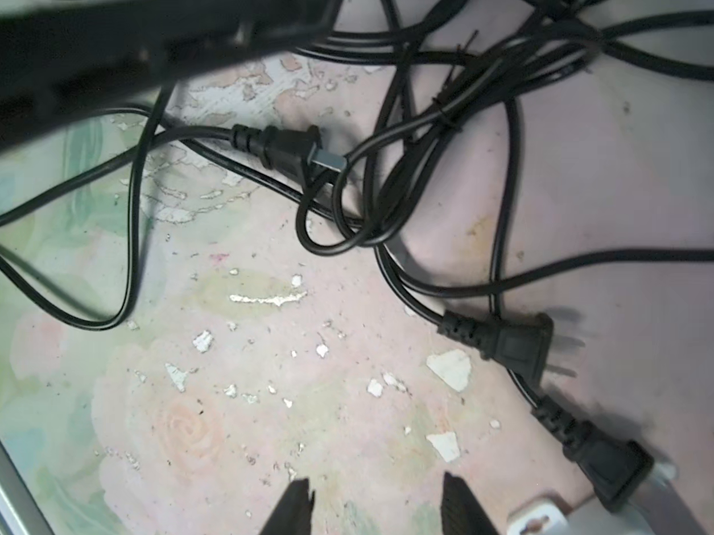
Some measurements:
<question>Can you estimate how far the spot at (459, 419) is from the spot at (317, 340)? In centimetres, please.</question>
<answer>Around 7.7 centimetres.</answer>
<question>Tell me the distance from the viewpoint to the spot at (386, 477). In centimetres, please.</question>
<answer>Around 18.8 centimetres.</answer>
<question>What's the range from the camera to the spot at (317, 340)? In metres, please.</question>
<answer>Around 0.190 metres.</answer>
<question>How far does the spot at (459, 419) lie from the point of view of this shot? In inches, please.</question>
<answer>Around 7.1 inches.</answer>
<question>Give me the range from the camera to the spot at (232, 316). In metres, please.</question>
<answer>Around 0.198 metres.</answer>
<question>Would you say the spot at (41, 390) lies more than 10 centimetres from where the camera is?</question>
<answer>Yes.</answer>
